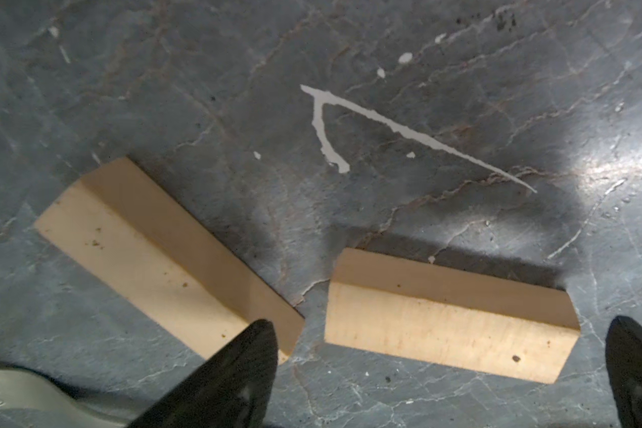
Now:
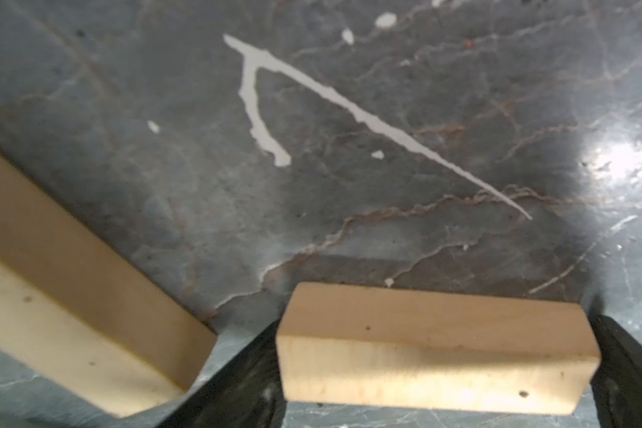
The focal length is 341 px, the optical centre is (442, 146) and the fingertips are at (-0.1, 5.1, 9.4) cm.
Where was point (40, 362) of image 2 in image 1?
[191, 339]
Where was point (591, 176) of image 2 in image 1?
[578, 150]
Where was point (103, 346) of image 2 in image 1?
[231, 320]
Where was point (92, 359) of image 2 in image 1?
[223, 331]
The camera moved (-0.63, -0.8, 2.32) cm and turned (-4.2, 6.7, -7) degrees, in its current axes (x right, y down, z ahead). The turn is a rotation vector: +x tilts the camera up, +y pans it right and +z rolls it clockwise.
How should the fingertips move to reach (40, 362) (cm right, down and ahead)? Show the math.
Match in image 1: (191, 339)
Lens distortion: small
Corrected for the turn = (191, 339) rotated by (4.2, -6.7, 7) degrees = (112, 289)
Shift in y = 289 - 362 = -73 px
Pixels from centre = 289 - 146 = 143 px
Depth = (focal length · move down - pixels from centre · move ahead) / shift = (341 · (-0.8) - 143 · 2.32) / (-73) = (-272.8 - 331.76) / (-73) = -604.56 / (-73) = 8.3 cm
Right of the camera ≈ -9.8 cm
Down from the camera ≈ 4.9 cm
From the fingertips = (right, down, depth) - fingertips = (-9.8, 4.9, 8.3) - (-0.1, 5.1, 9.4) = (-9.7, -0.2, -1.1) cm
Between the fingers? no
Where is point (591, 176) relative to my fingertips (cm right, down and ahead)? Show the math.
Match in image 1: (578, 150)
Lens distortion: small
Corrected for the turn = (578, 150) rotated by (4.2, -6.7, 7) degrees = (534, 139)
Shift in x = 534 - 591 = -57 px
Pixels from centre = 534 - 442 = 92 px
Depth = (focal length · move right - pixels from centre · move ahead) / shift = (341 · (-0.63) - 92 · 2.32) / (-57) = (-214.83 - 213.44) / (-57) = -428.27 / (-57) = 7.5 cm
Right of the camera = (x - centre x) · depth / focal length = (591 - 442) · 7.5 / 341 = 3.3 cm
Down from the camera = (y - centre y) · depth / focal length = (176 - 146) · 7.5 / 341 = 0.7 cm
From the fingertips = (right, down, depth) - fingertips = (3.3, 0.7, 7.5) - (-0.1, 5.1, 9.4) = (3.4, -4.4, -1.9) cm
Between the fingers? no
